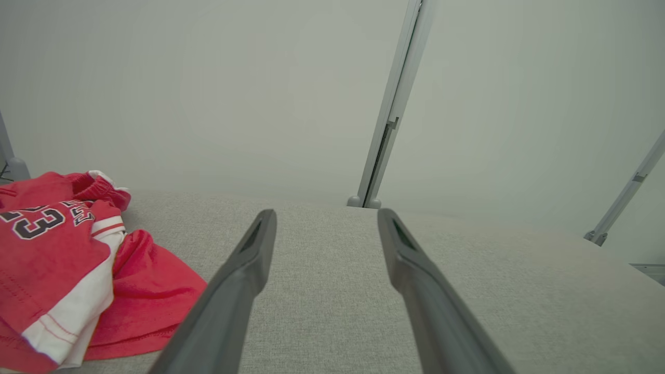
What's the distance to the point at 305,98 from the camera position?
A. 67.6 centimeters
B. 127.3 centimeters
A

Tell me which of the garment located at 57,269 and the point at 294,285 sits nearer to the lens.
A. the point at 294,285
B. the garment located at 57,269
B

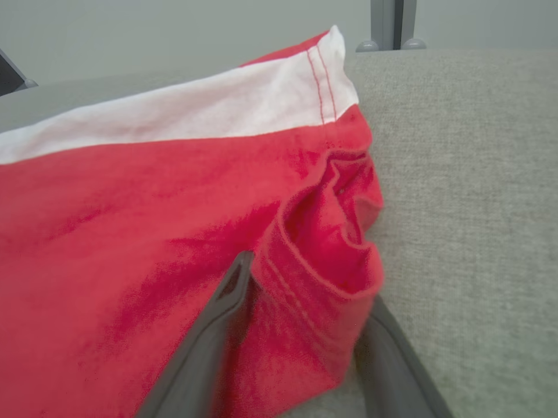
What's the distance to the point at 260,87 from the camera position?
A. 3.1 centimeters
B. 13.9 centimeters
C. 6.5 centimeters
B

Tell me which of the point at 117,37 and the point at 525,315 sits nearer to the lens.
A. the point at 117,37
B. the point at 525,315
B

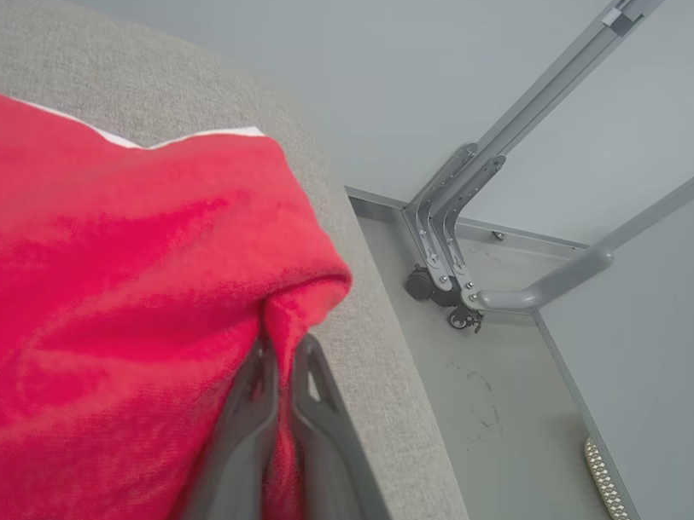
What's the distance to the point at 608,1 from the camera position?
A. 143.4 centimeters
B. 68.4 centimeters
B

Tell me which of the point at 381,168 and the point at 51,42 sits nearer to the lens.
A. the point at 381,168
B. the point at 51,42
B

